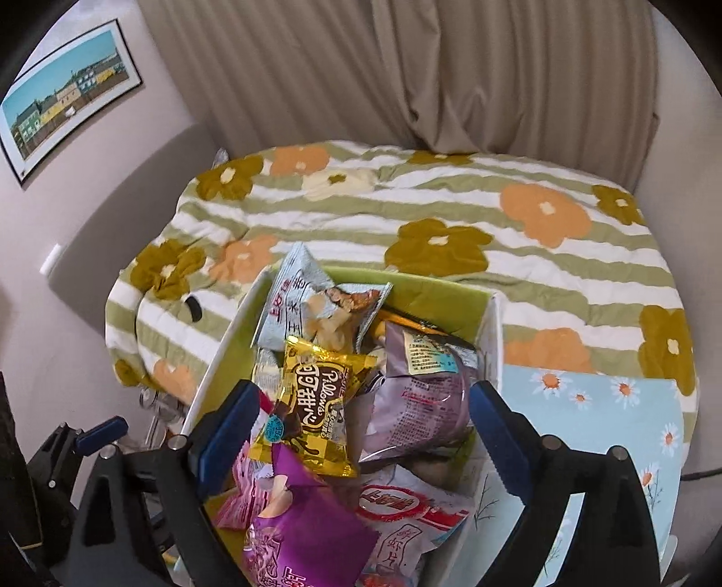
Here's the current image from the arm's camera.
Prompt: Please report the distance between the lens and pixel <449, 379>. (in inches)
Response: 7.8

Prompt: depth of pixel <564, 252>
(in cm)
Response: 59.0

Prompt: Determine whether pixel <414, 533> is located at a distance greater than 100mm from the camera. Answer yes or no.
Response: yes

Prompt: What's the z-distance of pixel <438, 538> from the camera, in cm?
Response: 13.3

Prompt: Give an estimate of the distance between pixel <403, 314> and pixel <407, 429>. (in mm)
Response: 140

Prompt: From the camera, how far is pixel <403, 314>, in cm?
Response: 30.2

